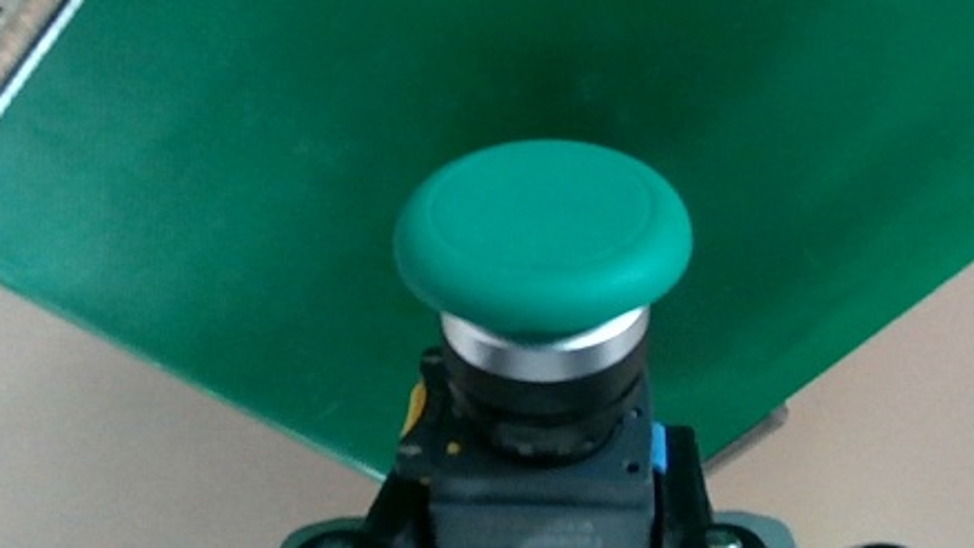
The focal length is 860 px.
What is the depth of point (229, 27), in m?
0.132
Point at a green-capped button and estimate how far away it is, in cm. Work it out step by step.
Location: (533, 240)
Edge pixels: (396, 240), (691, 240)
Size in the image = 691 − 396 = 295 px
Real size ≈ 3.7 cm
Depth = focal length × real size ÷ size in the image = 860 × 3.7 ÷ 295 = 10.8 cm
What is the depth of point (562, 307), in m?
0.098
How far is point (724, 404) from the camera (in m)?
0.177
